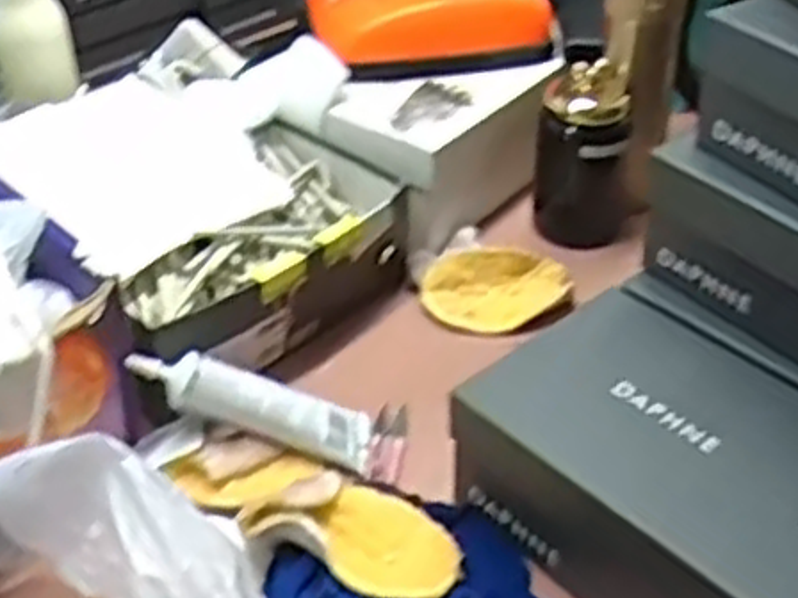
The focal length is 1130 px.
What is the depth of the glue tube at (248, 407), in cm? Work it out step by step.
Edges: (125, 361), (371, 444)
True size: about 17.6 cm
Size in the image = sqrt((371 - 125)^2 + (444 - 361)^2) = 260 px
Depth = focal length * true size / size in the image = 1130 * 17.6 / 260 = 76.5 cm
